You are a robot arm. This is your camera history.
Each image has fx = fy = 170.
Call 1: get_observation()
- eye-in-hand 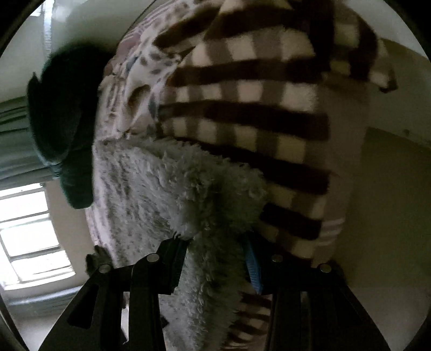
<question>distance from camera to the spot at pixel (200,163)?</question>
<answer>0.093 m</answer>
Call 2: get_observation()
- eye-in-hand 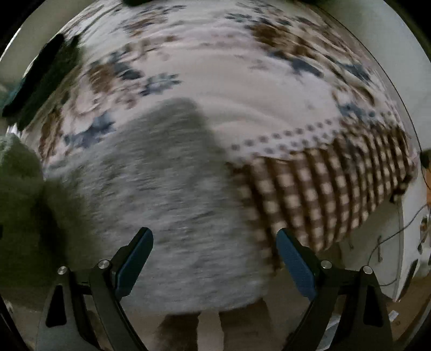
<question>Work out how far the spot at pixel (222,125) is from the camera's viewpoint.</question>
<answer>0.209 m</answer>
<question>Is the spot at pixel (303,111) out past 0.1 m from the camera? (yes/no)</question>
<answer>yes</answer>
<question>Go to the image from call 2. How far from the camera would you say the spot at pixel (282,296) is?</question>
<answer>0.619 m</answer>
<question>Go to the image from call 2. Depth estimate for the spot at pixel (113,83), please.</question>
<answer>0.235 m</answer>
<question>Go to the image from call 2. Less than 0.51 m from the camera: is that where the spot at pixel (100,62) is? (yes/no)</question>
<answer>yes</answer>
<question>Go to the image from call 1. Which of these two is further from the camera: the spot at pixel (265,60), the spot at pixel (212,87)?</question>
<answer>the spot at pixel (212,87)</answer>
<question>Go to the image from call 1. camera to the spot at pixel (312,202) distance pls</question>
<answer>0.066 m</answer>
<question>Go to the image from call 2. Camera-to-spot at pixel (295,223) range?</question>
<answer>0.192 m</answer>
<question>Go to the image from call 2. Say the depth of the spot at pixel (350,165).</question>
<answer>0.192 m</answer>
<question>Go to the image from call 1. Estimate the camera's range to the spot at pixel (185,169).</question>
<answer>0.091 m</answer>
